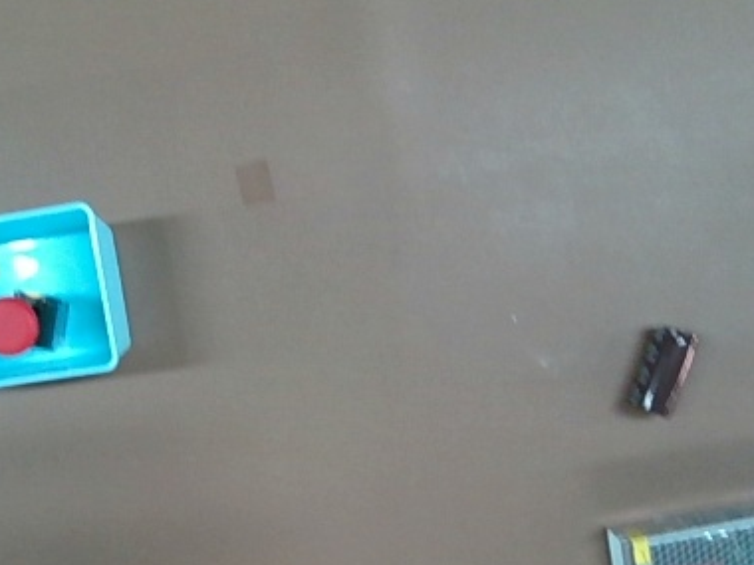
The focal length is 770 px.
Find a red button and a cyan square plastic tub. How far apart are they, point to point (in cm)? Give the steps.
Red button: at (8, 322), depth ≈ 48.8 cm
Cyan square plastic tub: at (52, 252), depth ≈ 56.0 cm
Difference in the image plane ≈ 5.6 cm
Depth difference = 56.0 − 48.8 = 7.2 cm
Total distance = √(difference in the image plane² + depth difference²) = √(5.6² + 7.2²) = 9.1 cm
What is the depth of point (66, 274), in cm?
56.2
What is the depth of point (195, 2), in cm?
53.6
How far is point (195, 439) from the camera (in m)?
0.57
